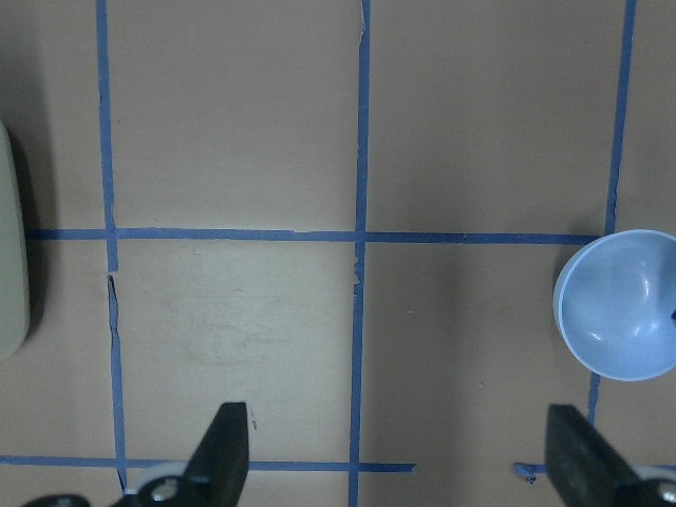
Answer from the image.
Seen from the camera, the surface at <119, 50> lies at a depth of 45.1 centimeters.
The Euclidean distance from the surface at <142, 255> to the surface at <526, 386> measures 40.3 centimeters.
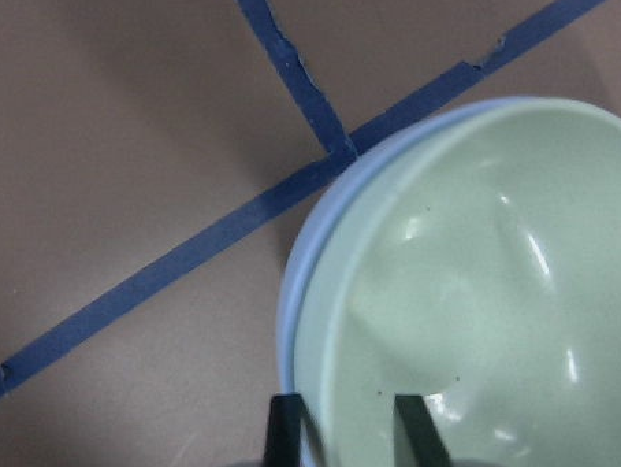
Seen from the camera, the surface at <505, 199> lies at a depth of 21.0 centimeters.
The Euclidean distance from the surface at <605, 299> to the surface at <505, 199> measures 4.5 centimeters.
